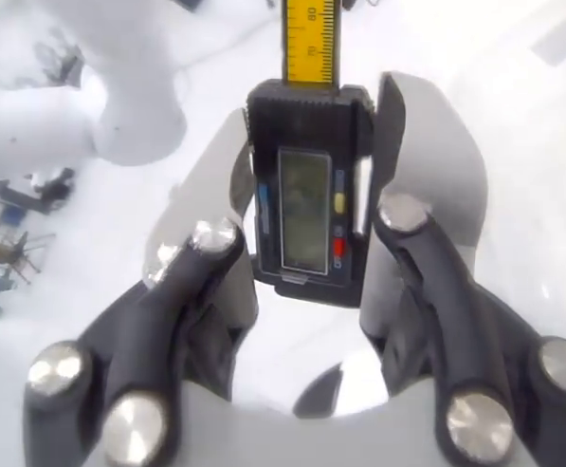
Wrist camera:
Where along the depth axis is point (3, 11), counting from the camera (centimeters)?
It's roughly 427.5 centimeters from the lens.
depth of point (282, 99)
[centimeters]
Roughly 11.1 centimeters from the viewpoint.
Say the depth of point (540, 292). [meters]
That's 0.329 meters.
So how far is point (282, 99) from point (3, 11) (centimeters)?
Close to 542.4 centimeters.
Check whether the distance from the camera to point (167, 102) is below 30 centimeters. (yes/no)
No
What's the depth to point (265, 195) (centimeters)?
12.8 centimeters or so.
